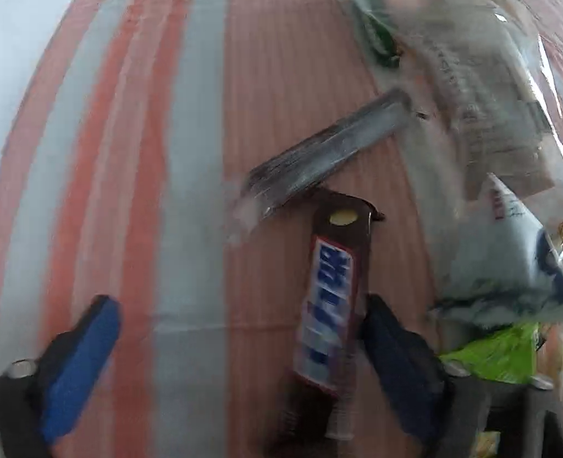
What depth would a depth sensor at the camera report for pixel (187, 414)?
The camera is 0.104 meters from pixel (187, 414).
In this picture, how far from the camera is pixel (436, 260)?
Maybe 0.134 meters.
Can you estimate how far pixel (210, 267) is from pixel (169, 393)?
Straight line: 0.051 meters.
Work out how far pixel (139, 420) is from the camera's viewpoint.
0.101 meters, roughly.
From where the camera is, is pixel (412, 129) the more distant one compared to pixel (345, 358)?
yes
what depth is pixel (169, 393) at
About 0.107 meters from the camera.
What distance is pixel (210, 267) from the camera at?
Pixel (210, 267) sits about 0.127 meters away.
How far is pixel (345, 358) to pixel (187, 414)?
Roughly 0.058 meters.
